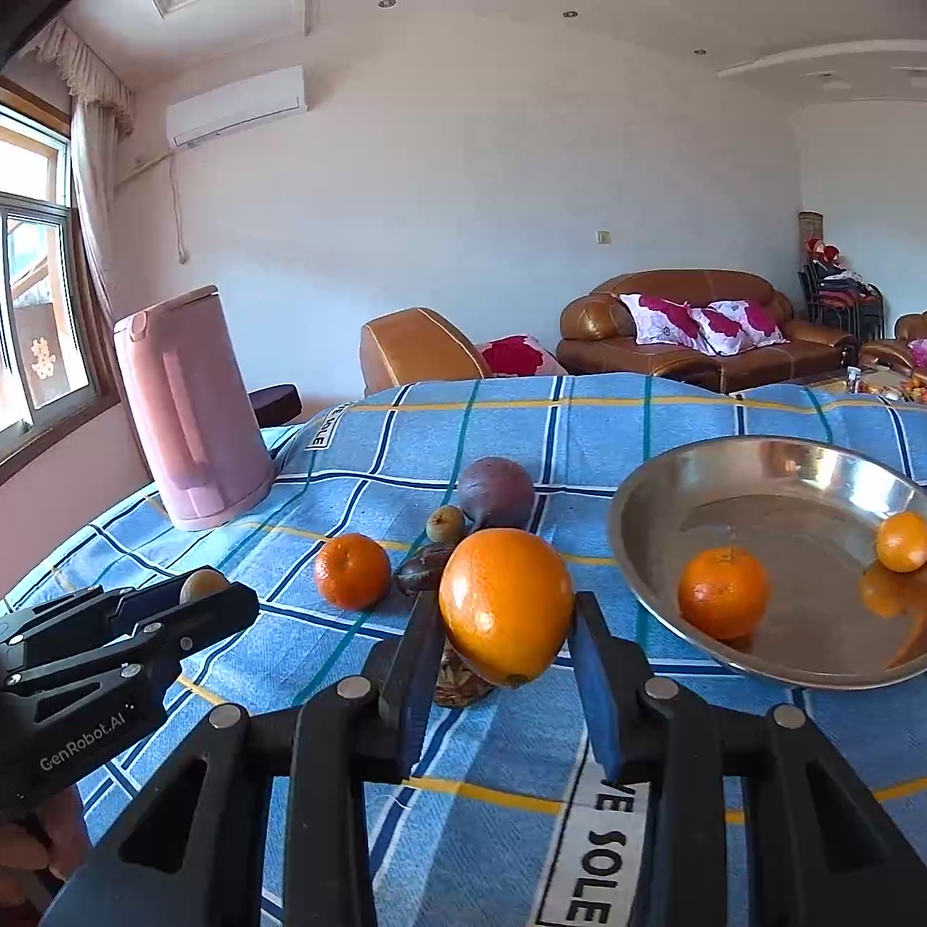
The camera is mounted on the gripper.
Question: If a ripple spread out evenly in all directions from the camera, which object would it pass second, the smooth orange seen at [507, 587] or the small orange seen at [353, 567]?
(A) the smooth orange
(B) the small orange
Answer: (B)

Question: Which side of the smooth orange seen at [507, 587], left or right in the camera view, faces away from the small orange seen at [353, 567]?
(A) right
(B) left
Answer: (A)

Question: If the small orange seen at [353, 567] started tipping sideways toward the smooth orange seen at [507, 587], which side of the small orange seen at [353, 567], right or left as the camera sees it, would need a brace?
(A) right
(B) left
Answer: (A)

Question: If the steel bowl seen at [808, 506] were pushed directly away from the centre of the photo, which way would it move in the image, left or right?
(A) left
(B) right
Answer: (B)

